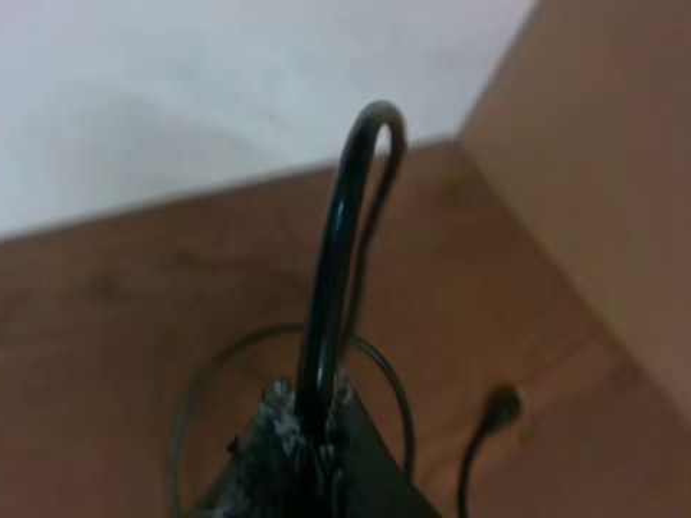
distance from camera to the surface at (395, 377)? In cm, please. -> 42.9 centimeters.
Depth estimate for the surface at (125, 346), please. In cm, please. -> 38.2 centimeters.
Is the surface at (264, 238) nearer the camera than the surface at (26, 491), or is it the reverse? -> The surface at (26, 491).
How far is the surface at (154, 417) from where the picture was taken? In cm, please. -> 35.7 centimeters.
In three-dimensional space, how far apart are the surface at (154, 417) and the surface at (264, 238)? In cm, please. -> 20.4 centimeters.
